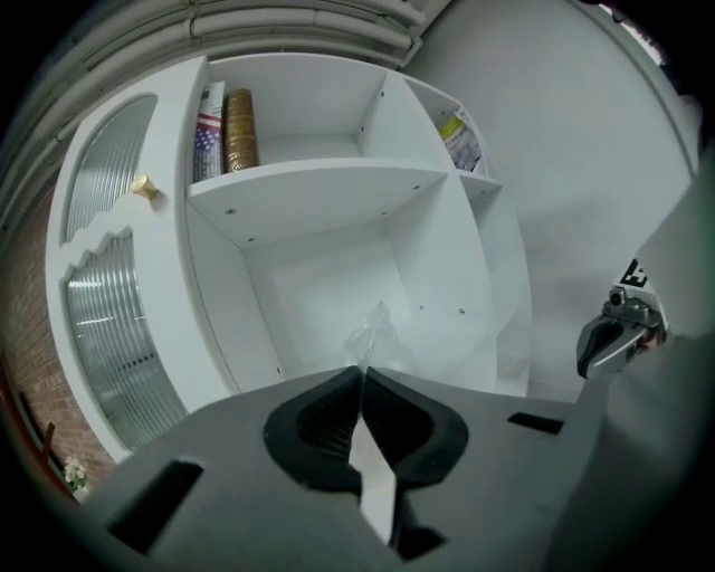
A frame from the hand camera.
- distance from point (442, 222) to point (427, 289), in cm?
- 17.1 centimeters
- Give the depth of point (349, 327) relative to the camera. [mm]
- 422 millimeters
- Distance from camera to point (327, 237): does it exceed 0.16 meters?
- yes
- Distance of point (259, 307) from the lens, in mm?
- 340 millimeters
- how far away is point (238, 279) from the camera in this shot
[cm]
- 24.7 centimeters
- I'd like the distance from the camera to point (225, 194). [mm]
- 140 millimeters
